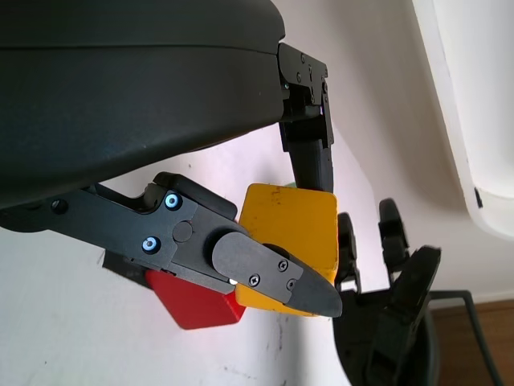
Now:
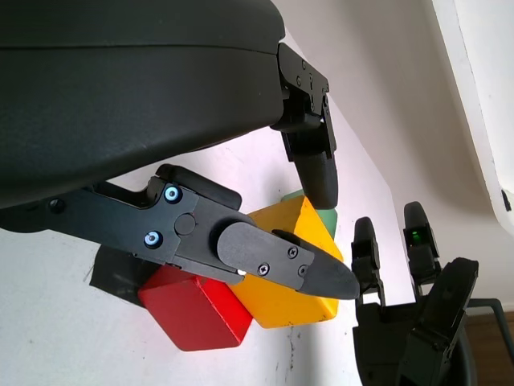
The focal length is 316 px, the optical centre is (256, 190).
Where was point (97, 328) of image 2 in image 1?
[110, 307]
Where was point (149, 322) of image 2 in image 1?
[155, 303]
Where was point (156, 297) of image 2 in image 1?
[162, 280]
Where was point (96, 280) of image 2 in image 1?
[108, 263]
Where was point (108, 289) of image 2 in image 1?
[118, 271]
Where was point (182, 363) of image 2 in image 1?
[184, 341]
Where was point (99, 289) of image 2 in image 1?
[110, 270]
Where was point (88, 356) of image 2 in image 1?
[103, 332]
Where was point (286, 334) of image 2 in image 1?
[276, 318]
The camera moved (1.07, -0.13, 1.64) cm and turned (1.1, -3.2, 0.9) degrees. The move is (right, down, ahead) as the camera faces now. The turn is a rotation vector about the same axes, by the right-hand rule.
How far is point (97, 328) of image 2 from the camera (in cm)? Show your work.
Match in image 1: (110, 307)
Lens distortion: small
With the camera's turn undone = (110, 307) rotated by (-1.1, 3.2, -0.9) degrees = (132, 313)
Parallax in x = 132 - 97 = 35 px
Pixels from centre = 132 - 256 = -124 px
Depth = (focal length * move right - pixels from centre * move ahead) / parallax = (316 * 1.07 - (-124) * 1.64) / 35 = (338.12 - (-203.36)) / 35 = 541.48 / 35 = 15.5 cm
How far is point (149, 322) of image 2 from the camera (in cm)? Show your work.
Match in image 1: (155, 303)
Lens distortion: small
With the camera's turn undone = (155, 303) rotated by (-1.1, 3.2, -0.9) degrees = (175, 309)
Parallax in x = 175 - 149 = 26 px
Pixels from centre = 175 - 256 = -81 px
Depth = (focal length * move right - pixels from centre * move ahead) / parallax = (316 * 1.07 - (-81) * 1.64) / 26 = (338.12 - (-132.84)) / 26 = 470.96 / 26 = 18.1 cm
